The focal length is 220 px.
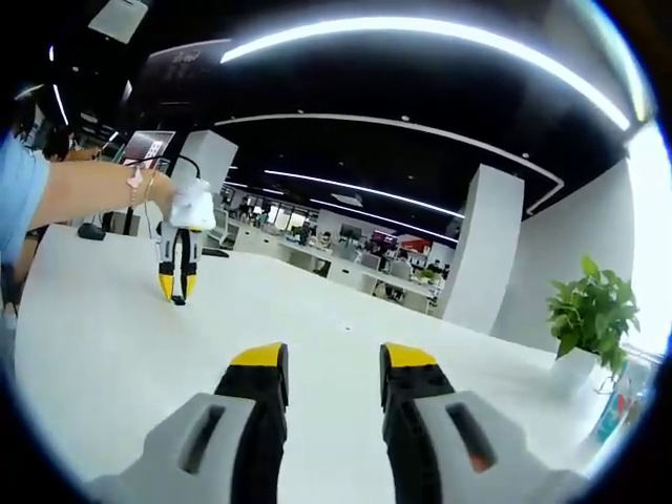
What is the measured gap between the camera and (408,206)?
4178 millimetres

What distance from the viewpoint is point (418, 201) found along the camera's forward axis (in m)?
4.118

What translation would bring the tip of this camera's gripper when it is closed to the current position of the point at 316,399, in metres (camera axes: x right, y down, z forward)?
(-0.035, 0.123, 0.091)

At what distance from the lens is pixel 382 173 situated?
382.6cm

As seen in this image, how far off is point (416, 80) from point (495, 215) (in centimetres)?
175.4

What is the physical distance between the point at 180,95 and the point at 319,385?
4.584m

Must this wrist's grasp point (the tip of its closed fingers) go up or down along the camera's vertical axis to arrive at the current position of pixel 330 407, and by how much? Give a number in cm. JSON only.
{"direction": "down", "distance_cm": 12.9}

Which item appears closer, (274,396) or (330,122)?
(274,396)

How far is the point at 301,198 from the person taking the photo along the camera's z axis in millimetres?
4360

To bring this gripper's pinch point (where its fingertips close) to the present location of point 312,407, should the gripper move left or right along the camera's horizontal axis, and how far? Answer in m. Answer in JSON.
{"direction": "left", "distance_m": 0.038}

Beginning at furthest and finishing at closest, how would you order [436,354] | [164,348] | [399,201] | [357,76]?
[399,201], [357,76], [436,354], [164,348]

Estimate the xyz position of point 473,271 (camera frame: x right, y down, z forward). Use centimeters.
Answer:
(157.9, 25.0, 219.8)

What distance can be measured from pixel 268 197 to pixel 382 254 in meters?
2.640

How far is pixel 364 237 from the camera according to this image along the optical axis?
14.172ft

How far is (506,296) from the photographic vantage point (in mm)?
2496

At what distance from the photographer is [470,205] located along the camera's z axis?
2467 millimetres

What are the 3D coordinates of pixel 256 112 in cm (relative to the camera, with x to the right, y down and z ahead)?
(-128.0, -220.6, 290.1)

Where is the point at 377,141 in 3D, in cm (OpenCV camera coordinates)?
(59.9, -158.0, 290.7)

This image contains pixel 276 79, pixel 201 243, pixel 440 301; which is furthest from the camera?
pixel 440 301

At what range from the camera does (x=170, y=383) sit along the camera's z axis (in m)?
0.143

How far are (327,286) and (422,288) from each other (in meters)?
2.274

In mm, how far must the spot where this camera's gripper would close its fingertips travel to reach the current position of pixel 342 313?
505

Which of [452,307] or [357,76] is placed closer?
[357,76]

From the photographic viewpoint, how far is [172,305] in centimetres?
29.3

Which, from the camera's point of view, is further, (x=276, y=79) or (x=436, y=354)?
(x=276, y=79)

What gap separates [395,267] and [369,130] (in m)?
2.528

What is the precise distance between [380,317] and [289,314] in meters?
0.337
